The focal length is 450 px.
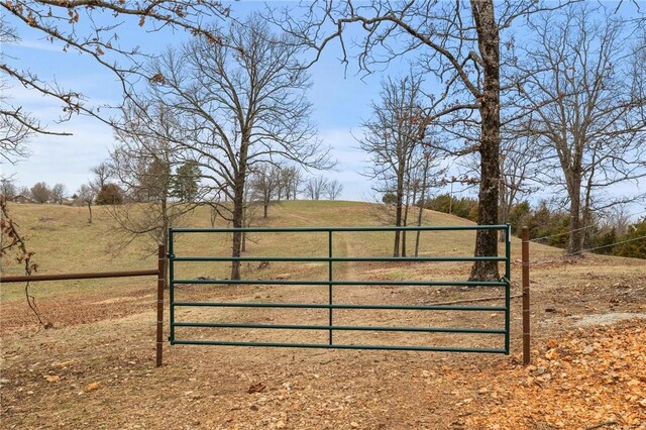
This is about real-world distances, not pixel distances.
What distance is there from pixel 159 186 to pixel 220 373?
12.1 m

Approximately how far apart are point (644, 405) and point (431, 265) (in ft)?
60.3

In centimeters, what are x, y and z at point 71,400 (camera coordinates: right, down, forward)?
(-232, 171, 420)

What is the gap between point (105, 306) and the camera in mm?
14891

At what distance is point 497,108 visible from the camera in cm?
855

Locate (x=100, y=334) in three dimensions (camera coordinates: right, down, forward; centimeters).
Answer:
(-357, 192, 729)

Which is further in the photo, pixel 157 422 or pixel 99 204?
pixel 99 204

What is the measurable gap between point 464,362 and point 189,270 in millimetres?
21776

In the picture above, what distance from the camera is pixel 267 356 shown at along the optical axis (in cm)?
517

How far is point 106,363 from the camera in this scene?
5.14 meters

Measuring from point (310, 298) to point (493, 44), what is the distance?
273 inches

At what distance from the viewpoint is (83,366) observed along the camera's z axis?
5.09 meters

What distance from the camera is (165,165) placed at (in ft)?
49.2

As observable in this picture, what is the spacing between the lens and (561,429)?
3170 millimetres

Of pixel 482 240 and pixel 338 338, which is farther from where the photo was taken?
pixel 482 240

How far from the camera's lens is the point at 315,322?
24.6 feet

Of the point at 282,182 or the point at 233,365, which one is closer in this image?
the point at 233,365

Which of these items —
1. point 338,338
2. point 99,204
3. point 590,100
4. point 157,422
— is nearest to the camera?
point 157,422

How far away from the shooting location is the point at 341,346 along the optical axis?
15.4 ft

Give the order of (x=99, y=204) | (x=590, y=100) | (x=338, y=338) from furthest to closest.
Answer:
1. (x=99, y=204)
2. (x=590, y=100)
3. (x=338, y=338)

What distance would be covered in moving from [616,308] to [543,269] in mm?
9228

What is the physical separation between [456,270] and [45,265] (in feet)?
79.2

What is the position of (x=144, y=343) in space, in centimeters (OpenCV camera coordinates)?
(-238, 172, 607)
